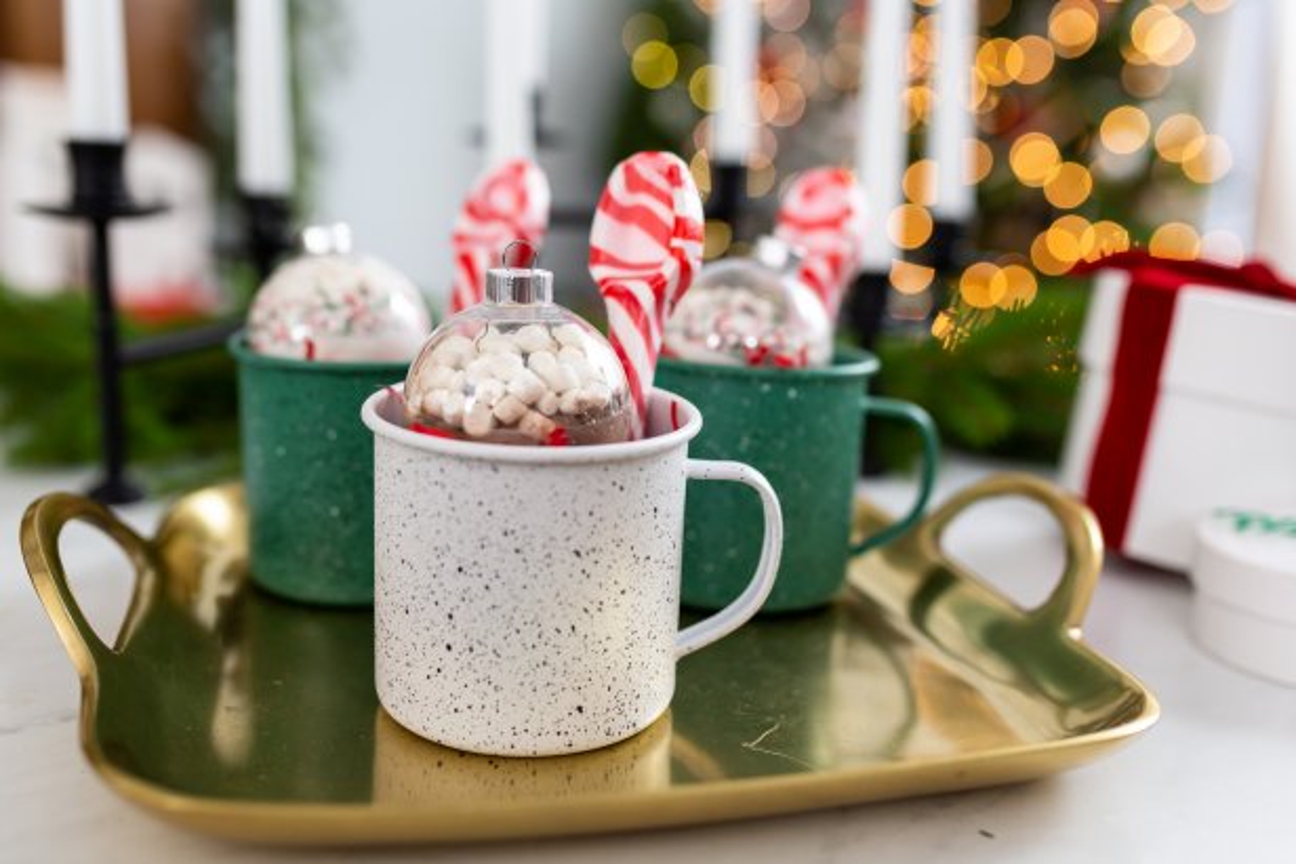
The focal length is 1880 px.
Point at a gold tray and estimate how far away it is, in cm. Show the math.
Pixel: (720, 745)
Edges: (89, 703), (1149, 694)
Apparent size = sqrt((1149 - 89)**2 + (703 - 694)**2) = 1060 px
True size ~ 32.9 cm
Depth = focal length * true size / apparent size = 1880 * 32.9 / 1060 = 58.4 cm
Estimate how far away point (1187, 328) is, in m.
0.747
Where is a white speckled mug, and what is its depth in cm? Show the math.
Pixel: (539, 581)
Edges: (375, 631), (779, 513)
Apparent size = sqrt((779 - 375)**2 + (631 - 513)**2) = 421 px
True size ~ 12.2 cm
Depth = focal length * true size / apparent size = 1880 * 12.2 / 421 = 54.5 cm
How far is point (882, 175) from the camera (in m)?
0.832
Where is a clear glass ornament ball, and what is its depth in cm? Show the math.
Pixel: (518, 373)
Edges: (415, 360), (628, 385)
Apparent size = sqrt((628 - 415)**2 + (385 - 360)**2) = 214 px
True size ~ 6.2 cm
Depth = focal length * true size / apparent size = 1880 * 6.2 / 214 = 54.5 cm
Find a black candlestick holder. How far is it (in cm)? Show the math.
Pixel: (99, 213)
Edges: (95, 141), (116, 503)
Apparent size = sqrt((116 - 95)**2 + (503 - 141)**2) = 363 px
True size ~ 14.7 cm
Depth = focal length * true size / apparent size = 1880 * 14.7 / 363 = 76.1 cm
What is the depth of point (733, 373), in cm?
65.5
